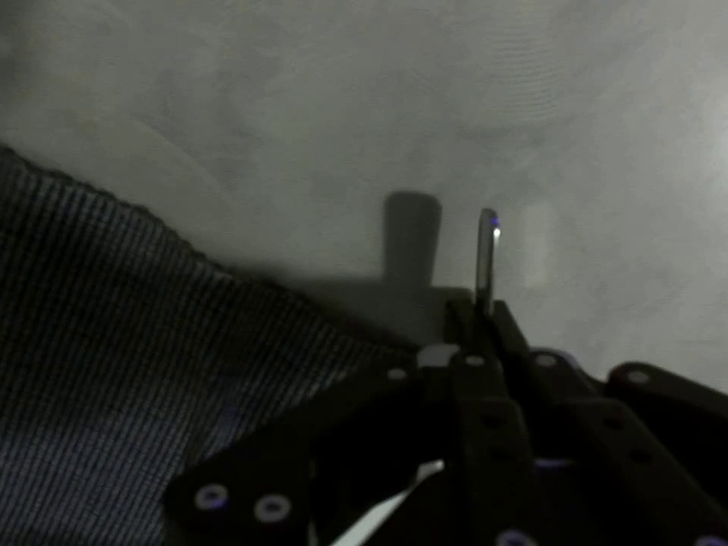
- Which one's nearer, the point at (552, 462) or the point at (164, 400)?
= point at (552, 462)
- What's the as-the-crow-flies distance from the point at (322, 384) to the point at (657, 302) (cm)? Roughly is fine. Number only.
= 11
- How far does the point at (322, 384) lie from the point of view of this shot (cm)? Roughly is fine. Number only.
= 18
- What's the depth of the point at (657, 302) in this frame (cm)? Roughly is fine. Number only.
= 18
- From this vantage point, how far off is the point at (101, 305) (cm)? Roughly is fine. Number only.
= 18
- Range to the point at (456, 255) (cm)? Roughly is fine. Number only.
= 17
